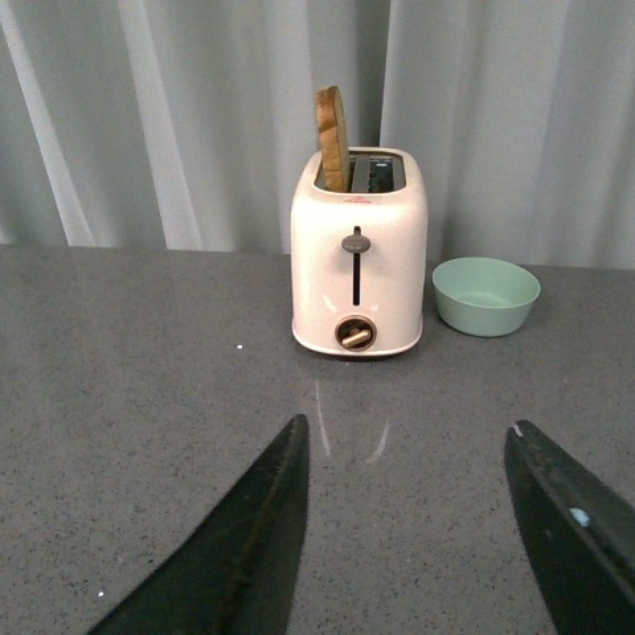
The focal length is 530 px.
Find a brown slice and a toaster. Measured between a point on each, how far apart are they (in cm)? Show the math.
Brown slice: at (330, 109), depth ≈ 48.3 cm
Toaster: at (356, 238), depth ≈ 43.8 cm
Gap in the image plane ≈ 12.9 cm
Depth gap = 48.3 - 43.8 = 4.5 cm
Straight-line distance = √(gap in the image plane² + depth gap²) = √(12.9² + 4.5²) = 13.7 cm
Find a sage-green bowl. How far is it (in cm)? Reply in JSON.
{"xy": [478, 287], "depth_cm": 65.4}
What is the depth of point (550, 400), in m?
0.490
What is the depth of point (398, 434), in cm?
44.8
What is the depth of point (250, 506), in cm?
7.4
